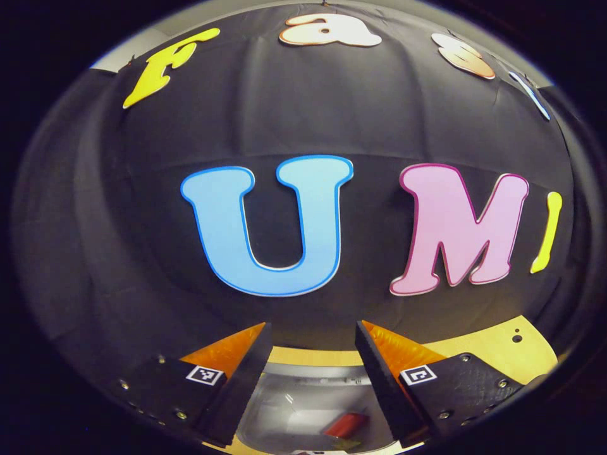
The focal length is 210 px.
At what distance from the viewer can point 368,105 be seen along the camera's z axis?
0.978ft

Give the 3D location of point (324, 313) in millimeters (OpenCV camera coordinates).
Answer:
(48, 228, 434)

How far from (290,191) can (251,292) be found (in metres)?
0.26

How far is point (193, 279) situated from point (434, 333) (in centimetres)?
71.2

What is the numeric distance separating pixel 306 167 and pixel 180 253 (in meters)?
0.37

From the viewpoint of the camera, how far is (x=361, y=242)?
14.71 inches

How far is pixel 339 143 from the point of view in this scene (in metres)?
0.33

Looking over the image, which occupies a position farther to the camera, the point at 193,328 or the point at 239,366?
the point at 193,328

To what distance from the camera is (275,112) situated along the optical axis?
0.32 metres

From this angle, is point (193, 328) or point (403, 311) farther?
point (193, 328)

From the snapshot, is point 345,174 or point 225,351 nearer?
point 225,351

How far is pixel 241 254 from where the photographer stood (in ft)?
1.30

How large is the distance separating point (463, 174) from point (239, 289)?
1.828 feet

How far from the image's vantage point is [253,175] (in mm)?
350

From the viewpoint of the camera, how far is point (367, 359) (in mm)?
98

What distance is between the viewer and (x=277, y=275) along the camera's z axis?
40.6 centimetres

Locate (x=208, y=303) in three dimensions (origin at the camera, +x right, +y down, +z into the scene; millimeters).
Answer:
(-260, 228, 470)

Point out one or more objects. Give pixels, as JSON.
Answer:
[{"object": "red pop can", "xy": [344, 424]}]
